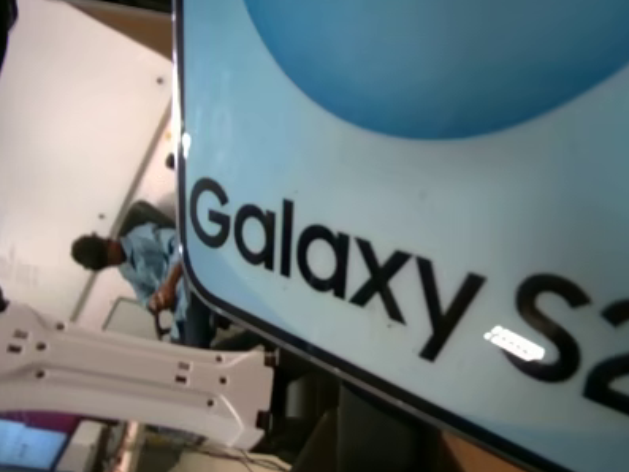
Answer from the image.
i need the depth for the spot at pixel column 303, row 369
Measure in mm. 412 millimeters
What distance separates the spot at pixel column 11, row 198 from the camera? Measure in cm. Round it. 275 centimeters
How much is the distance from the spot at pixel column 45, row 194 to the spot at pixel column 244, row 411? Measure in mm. 2716 millimeters
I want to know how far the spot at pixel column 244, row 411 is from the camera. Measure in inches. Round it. 15 inches
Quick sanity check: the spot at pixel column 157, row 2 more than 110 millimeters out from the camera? No
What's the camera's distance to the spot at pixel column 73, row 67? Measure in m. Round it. 2.52 meters
